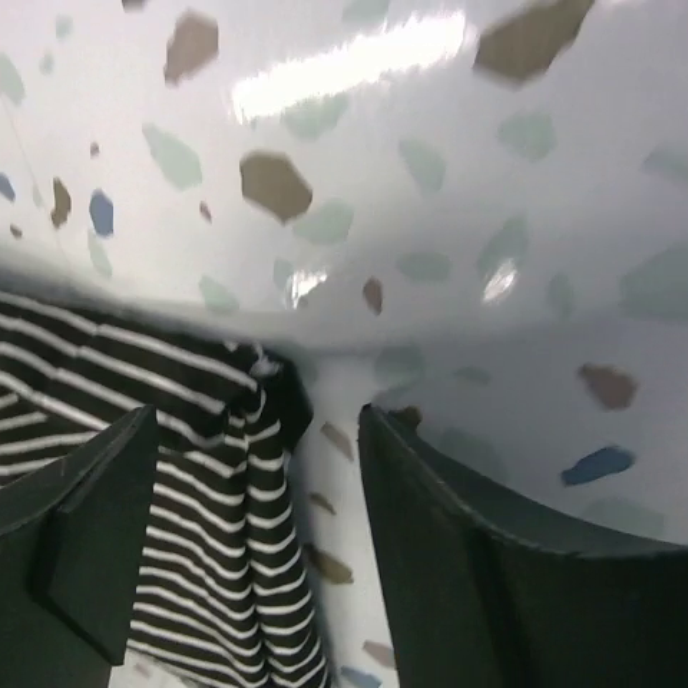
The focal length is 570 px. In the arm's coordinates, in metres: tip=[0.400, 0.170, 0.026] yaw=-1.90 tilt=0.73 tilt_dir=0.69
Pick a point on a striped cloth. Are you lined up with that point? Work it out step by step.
Striped cloth: at (36, 376)
Going straight down, the gripper lands at: (270, 409)
Offset right in the image ≈ -0.086 m
Offset up in the image ≈ -0.014 m, ignoring height (the point only appears above the landing spot because of the viewpoint)
Image right, in the arm's axes = (cos(yaw), sin(yaw)) = (cos(-1.90), sin(-1.90)) = (-0.323, -0.946)
Image up, in the arm's axes = (-sin(yaw), cos(yaw)) = (0.946, -0.323)
Move = offset right × image right + offset up × image up = -0.086 × (-0.323, -0.946) + (-0.014) × (0.946, -0.323) = (0.015, 0.086) m
Goal = tip + move = (0.400, 0.170) + (0.015, 0.086) = (0.415, 0.256) m
Distance to move = √(0.015² + 0.086²) = 0.087 m
Lined up (within 0.02 m)? 0.087 ≥ 0.02, so no
